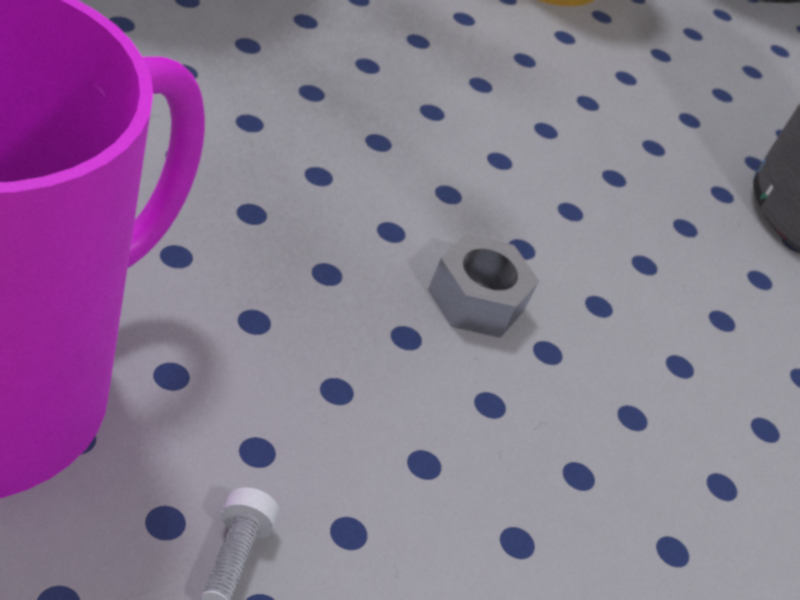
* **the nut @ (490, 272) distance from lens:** 17 in
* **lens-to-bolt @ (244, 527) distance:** 12 in
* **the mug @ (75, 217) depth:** 10 in
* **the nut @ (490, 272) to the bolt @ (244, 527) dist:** 6 in
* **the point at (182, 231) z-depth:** 16 in
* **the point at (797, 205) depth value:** 19 in
